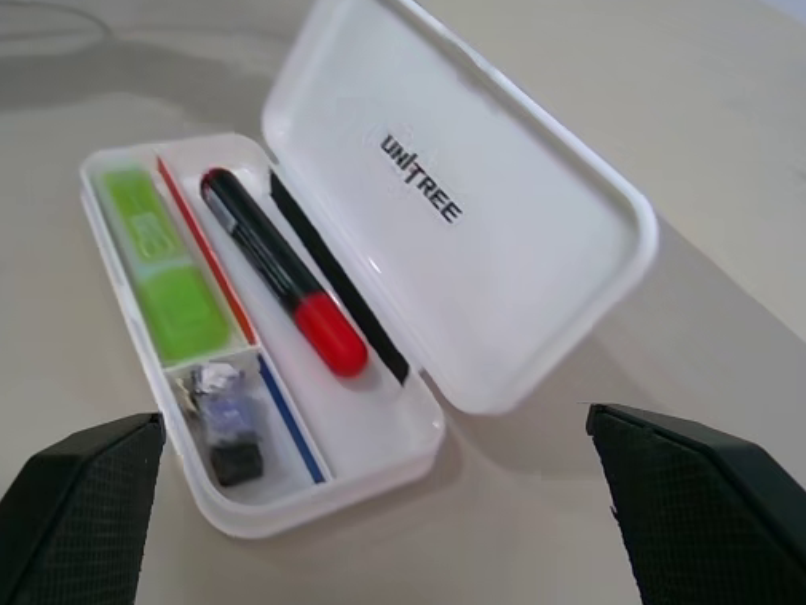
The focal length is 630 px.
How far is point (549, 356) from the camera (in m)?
0.206
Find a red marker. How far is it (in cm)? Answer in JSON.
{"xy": [316, 315], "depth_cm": 25.0}
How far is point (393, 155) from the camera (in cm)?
26.4
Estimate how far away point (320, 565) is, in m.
0.202
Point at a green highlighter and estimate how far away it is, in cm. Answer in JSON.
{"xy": [185, 321], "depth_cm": 24.4}
